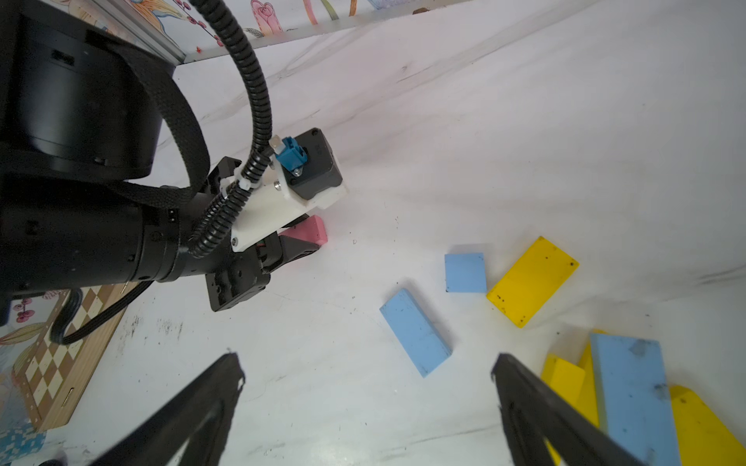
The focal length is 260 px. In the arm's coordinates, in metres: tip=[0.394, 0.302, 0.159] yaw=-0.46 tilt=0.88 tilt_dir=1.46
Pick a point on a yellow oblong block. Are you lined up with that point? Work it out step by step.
Yellow oblong block: at (532, 281)
Where the gripper would land if it went straight down: (427, 347)
Gap right in the picture ≈ 0.080 m
Gap up in the picture ≈ 0.045 m
Picture right, in the arm's axes = (cos(yaw), sin(yaw)) = (cos(-0.46), sin(-0.46)) = (0.896, -0.444)
Picture up, in the arm's axes = (-sin(yaw), cos(yaw)) = (0.444, 0.896)
Move = gap right × picture right + gap up × picture up = 0.080 × (0.896, -0.444) + 0.045 × (0.444, 0.896) = (0.092, 0.005) m
Target = tip + move = (0.394, 0.302) + (0.092, 0.005) = (0.486, 0.307) m
Distance to move = √(0.092² + 0.005²) = 0.092 m
Lined up (within 0.02 m)? 0.092 ≥ 0.02, so no
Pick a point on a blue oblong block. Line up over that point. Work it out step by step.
Blue oblong block: at (415, 331)
Where the gripper would land if it went straight down: (427, 347)
Gap right in the picture ≈ -0.009 m
Gap up in the picture ≈ 0.011 m
Picture right, in the arm's axes = (cos(yaw), sin(yaw)) = (cos(-0.46), sin(-0.46)) = (0.896, -0.444)
Picture up, in the arm's axes = (-sin(yaw), cos(yaw)) = (0.444, 0.896)
Move = gap right × picture right + gap up × picture up = -0.009 × (0.896, -0.444) + 0.011 × (0.444, 0.896) = (-0.003, 0.014) m
Target = tip + move = (0.394, 0.302) + (-0.003, 0.014) = (0.391, 0.316) m
Distance to move = √((-0.003)² + 0.014²) = 0.014 m
Lined up before moving (within 0.02 m)? 0.014 < 0.02, so yes
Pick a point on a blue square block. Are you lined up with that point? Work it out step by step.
Blue square block: at (465, 272)
Where the gripper would land if it went straight down: (427, 347)
Gap right in the picture ≈ 0.036 m
Gap up in the picture ≈ 0.054 m
Picture right, in the arm's axes = (cos(yaw), sin(yaw)) = (cos(-0.46), sin(-0.46)) = (0.896, -0.444)
Picture up, in the arm's axes = (-sin(yaw), cos(yaw)) = (0.444, 0.896)
Move = gap right × picture right + gap up × picture up = 0.036 × (0.896, -0.444) + 0.054 × (0.444, 0.896) = (0.056, 0.032) m
Target = tip + move = (0.394, 0.302) + (0.056, 0.032) = (0.450, 0.334) m
Distance to move = √(0.056² + 0.032²) = 0.064 m
Lined up (within 0.02 m)? 0.064 ≥ 0.02, so no
